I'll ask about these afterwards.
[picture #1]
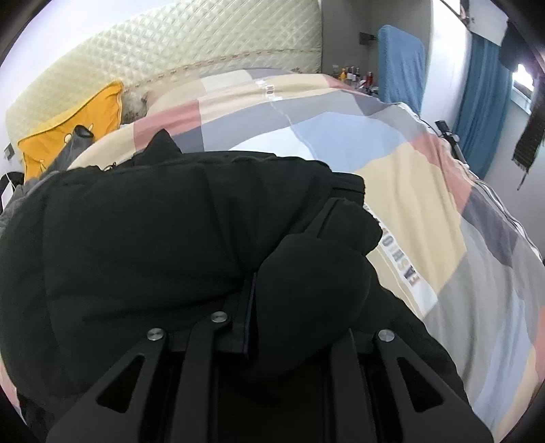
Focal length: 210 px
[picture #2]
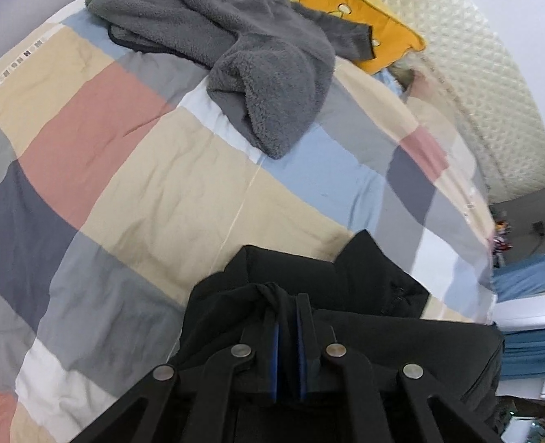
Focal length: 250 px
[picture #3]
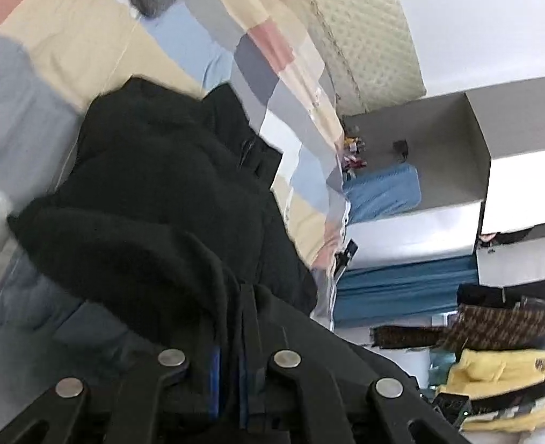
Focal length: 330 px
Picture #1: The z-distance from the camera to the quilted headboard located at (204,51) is 24.9 in.
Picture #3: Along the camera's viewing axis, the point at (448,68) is 56.2 in out.
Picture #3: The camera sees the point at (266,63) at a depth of 35.0 in.
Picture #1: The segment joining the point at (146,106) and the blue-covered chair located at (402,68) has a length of 44.1 in.
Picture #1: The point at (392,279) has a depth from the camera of 8.1 in.
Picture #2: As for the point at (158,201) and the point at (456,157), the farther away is the point at (456,157).
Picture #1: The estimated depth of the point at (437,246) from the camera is 8.6 in.
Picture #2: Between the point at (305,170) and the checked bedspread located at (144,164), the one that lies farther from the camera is the point at (305,170).
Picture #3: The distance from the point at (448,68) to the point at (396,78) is 13.1 in.
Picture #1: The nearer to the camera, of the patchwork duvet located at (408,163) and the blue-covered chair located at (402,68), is the patchwork duvet.
